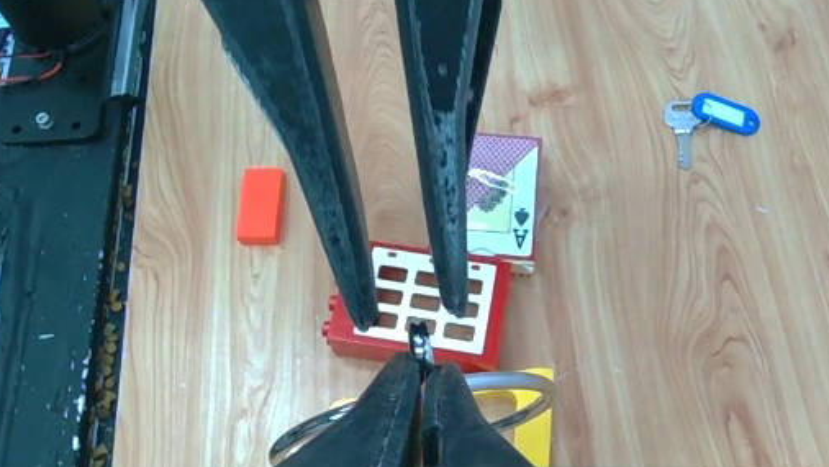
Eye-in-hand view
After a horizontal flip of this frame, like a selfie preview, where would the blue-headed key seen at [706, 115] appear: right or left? left
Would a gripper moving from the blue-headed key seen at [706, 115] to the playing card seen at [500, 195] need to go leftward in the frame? yes
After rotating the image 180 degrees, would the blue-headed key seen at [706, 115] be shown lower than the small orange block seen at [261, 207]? yes
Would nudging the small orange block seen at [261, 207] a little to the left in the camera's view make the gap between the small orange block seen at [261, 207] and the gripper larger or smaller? larger
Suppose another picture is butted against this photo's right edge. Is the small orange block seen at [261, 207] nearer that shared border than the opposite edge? no
